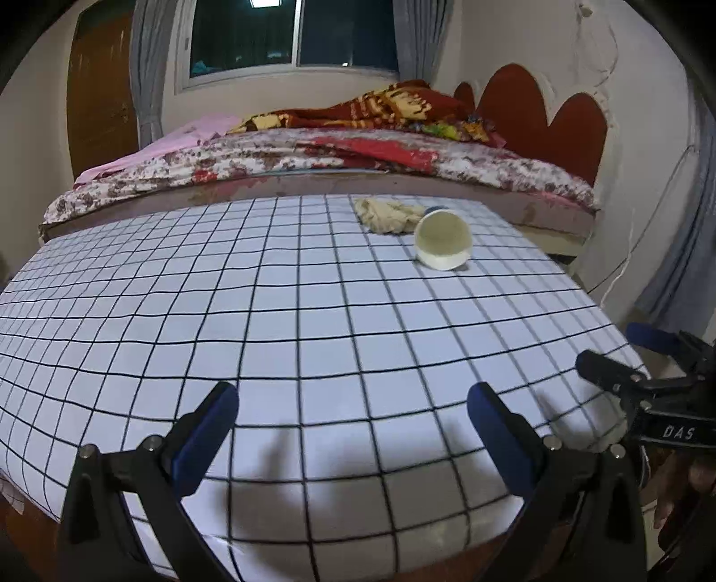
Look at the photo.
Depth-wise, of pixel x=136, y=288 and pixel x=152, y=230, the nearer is pixel x=136, y=288.
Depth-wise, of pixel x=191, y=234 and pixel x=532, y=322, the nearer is pixel x=532, y=322.
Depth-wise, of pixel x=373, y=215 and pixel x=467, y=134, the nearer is pixel x=373, y=215.
